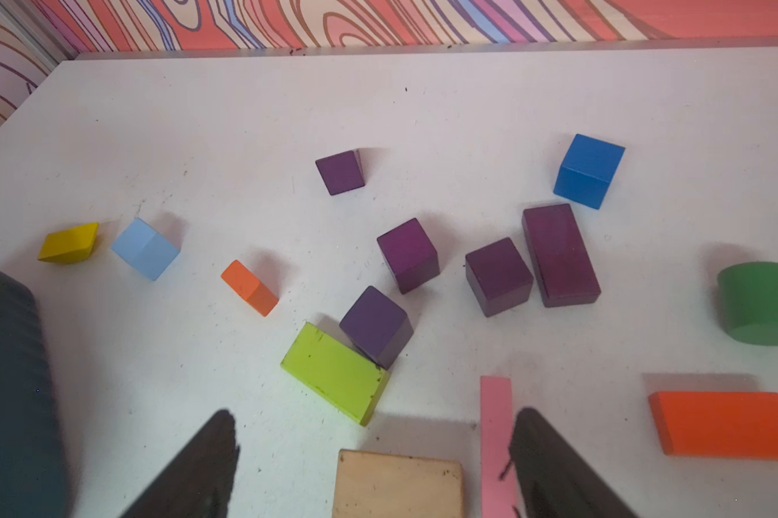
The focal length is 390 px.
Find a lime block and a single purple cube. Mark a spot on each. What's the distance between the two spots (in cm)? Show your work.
Lime block: at (335, 371), depth ≈ 23.1 cm
Single purple cube: at (407, 256), depth ≈ 24.6 cm
Offset across the image ≈ 7.7 cm
Depth offset = 24.6 − 23.1 = 1.5 cm
Distance = √(offset across the image² + depth offset²) = √(7.7² + 1.5²) = 7.8 cm
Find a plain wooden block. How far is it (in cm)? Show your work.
Pixel: (401, 498)
Opposite edges: (335, 490), (464, 504)
Span in pixels = √((464 − 335)² + (504 − 490)²) = 130 px
Physical span ≈ 6.1 cm
Distance from the camera = focal length × physical span ÷ span in pixels = 390 × 6.1 ÷ 130 = 18.3 cm
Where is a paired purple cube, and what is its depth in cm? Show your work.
Pixel: (499, 276)
Opposite edges: (486, 246), (512, 308)
Span in pixels = √((512 − 486)² + (308 − 246)²) = 67 px
Physical span ≈ 3.8 cm
Distance from the camera = focal length × physical span ÷ span in pixels = 390 × 3.8 ÷ 67 = 22.1 cm
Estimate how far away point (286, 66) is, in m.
0.436
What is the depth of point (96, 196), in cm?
38.8
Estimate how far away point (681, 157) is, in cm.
27.1
